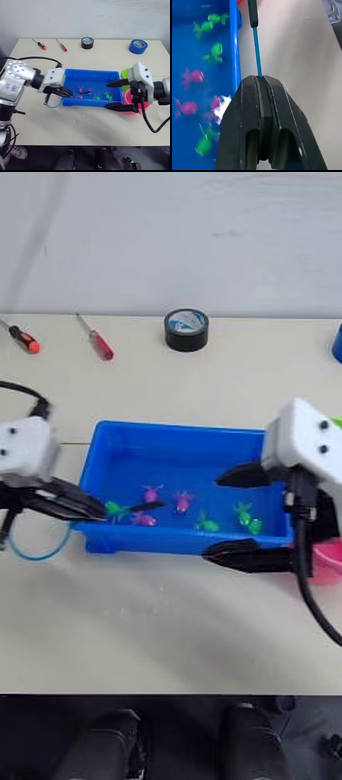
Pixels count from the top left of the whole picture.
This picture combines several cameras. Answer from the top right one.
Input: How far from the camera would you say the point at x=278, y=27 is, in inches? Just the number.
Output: 11.9
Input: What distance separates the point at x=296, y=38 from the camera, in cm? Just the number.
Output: 28.8
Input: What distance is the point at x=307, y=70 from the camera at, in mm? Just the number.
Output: 262
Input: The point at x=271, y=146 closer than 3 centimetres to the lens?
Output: No
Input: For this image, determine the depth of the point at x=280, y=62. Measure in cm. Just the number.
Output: 27.2
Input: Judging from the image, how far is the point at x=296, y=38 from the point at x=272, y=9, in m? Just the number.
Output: 0.087
